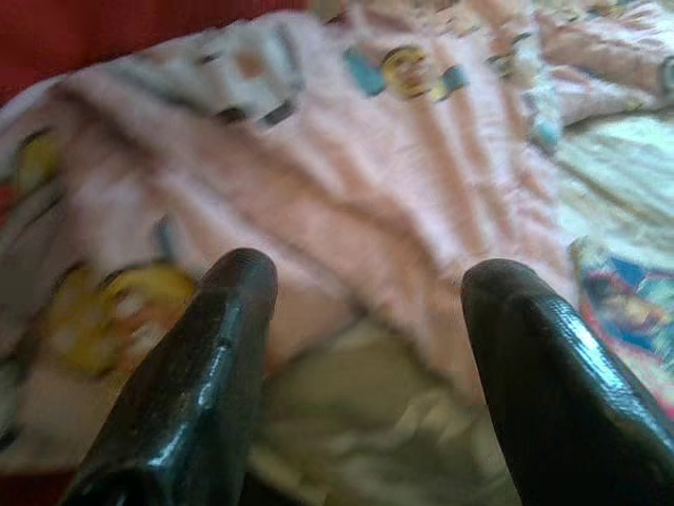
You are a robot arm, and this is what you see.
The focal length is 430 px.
Input: Which is farther away in this picture, point 262,330 or point 162,83? Format: JSON
Output: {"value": "point 162,83"}
Input: Let me check the distance from point 166,313 to point 18,241. Give it in cm. Format: JSON
Output: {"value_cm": 11.8}
Input: Can you tell how far point 166,313 is from the camera (cm)? Format: JSON
Output: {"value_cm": 24.2}
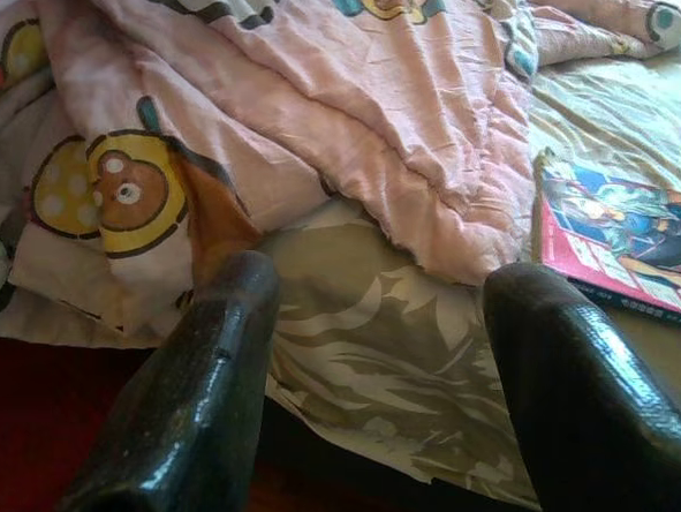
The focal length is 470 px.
Input: Which is farther away in this picture, point 83,174 or point 342,398? Format: JSON
Output: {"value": "point 342,398"}
Input: Let me check the distance from point 396,415 to point 455,126. Give it in cm. Format: JSON
Output: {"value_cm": 26.0}
Input: Can you tell how far point 286,258 is from the camera (cm)? Format: JSON
Output: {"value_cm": 34.5}
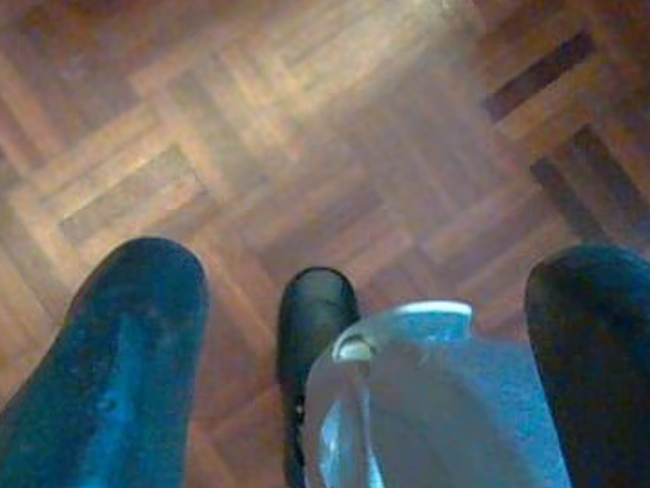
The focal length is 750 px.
Input: Let me check the distance from point 37,2 to point 532,135. Give it in cm. Format: JSON
Output: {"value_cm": 47.2}
Input: Can you tell how far point 37,2 is from the camera (cm)? Format: JSON
Output: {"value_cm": 66.3}
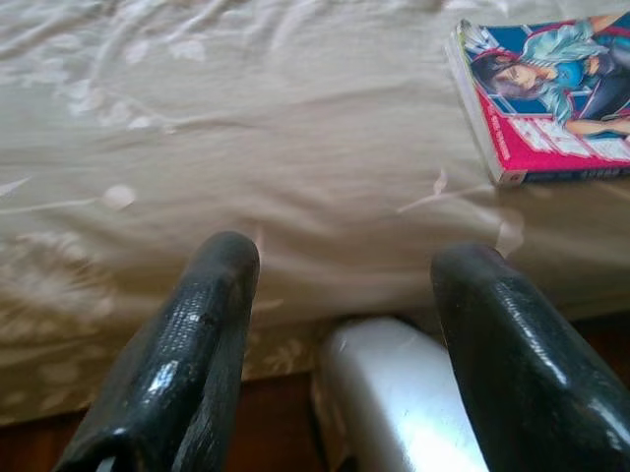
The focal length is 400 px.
Input: Let me check the distance from point 281,357 to point 328,29. Give it in cm. Format: JSON
Output: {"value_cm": 30.0}
Input: Can you tell how far point 624,187 is from the camera (cm)? Format: JSON
Output: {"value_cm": 29.6}
